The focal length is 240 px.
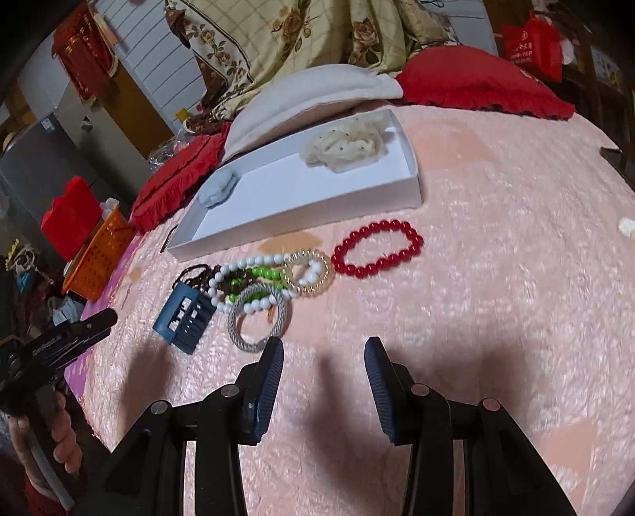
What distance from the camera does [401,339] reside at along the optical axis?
0.148 meters

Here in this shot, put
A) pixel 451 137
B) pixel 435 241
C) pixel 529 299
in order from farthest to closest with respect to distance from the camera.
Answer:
pixel 451 137
pixel 435 241
pixel 529 299

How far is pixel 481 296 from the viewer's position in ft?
0.452

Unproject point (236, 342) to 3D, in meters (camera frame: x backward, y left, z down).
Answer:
(-0.193, 0.070, 0.051)

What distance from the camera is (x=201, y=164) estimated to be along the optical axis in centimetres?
44.3

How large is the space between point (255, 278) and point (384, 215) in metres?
0.136

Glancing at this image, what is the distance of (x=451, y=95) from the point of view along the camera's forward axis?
291 millimetres

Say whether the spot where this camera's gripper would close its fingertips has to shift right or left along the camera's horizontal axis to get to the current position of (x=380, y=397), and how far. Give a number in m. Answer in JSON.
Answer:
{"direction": "right", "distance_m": 0.022}

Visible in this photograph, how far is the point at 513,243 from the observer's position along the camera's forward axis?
0.144 m

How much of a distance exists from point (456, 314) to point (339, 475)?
0.124 m

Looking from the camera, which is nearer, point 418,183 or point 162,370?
point 418,183

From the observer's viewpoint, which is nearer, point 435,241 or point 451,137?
point 435,241

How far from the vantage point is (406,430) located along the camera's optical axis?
60mm

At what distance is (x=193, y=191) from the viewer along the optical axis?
18.19 inches

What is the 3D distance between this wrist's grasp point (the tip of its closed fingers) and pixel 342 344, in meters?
0.037

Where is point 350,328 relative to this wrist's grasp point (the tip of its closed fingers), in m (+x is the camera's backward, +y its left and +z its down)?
(-0.038, -0.020, -0.004)

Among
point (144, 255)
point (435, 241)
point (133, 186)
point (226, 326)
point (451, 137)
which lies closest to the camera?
point (435, 241)

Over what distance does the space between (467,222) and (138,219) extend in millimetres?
733

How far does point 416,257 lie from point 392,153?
0.170m

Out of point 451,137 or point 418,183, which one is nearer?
point 418,183

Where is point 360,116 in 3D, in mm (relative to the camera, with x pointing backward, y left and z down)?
(-303, -61, -247)

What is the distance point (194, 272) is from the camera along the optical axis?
294 mm

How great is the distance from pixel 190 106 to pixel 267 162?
3.599 ft

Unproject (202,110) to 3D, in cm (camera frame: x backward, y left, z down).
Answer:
(-89.6, 58.7, -85.5)

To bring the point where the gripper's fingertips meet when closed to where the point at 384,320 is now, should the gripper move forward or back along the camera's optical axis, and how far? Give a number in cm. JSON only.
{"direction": "forward", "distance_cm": 3.0}

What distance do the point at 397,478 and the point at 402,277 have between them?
0.136 m

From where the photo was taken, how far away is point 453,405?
0.227 feet
